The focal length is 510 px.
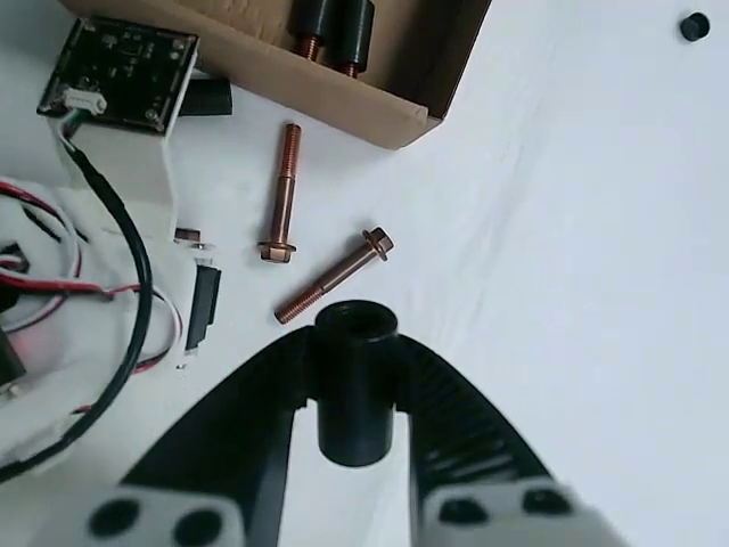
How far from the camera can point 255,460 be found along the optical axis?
0.088 metres

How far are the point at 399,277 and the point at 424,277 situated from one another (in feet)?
0.048

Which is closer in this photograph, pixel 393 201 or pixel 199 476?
pixel 199 476

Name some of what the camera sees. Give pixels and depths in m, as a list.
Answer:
- cardboard box [251, 71]: 0.240 m
- sleeve [355, 392]: 0.125 m

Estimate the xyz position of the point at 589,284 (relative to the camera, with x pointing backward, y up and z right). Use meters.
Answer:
(-0.305, -0.006, 0.128)

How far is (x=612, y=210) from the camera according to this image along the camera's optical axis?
0.307 meters

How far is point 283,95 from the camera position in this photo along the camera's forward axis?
0.848ft

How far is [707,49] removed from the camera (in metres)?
0.316

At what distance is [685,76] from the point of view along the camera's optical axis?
313 mm

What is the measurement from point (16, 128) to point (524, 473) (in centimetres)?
28.8

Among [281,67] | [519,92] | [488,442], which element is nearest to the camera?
[488,442]

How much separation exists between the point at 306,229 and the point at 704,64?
264mm

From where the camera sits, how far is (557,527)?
0.243 feet

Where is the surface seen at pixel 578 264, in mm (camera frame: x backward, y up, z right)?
(-304, 5, 120)

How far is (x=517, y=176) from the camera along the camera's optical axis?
0.298m

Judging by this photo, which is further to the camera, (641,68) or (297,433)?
(641,68)

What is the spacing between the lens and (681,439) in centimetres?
31.5

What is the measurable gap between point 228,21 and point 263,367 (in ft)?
0.725
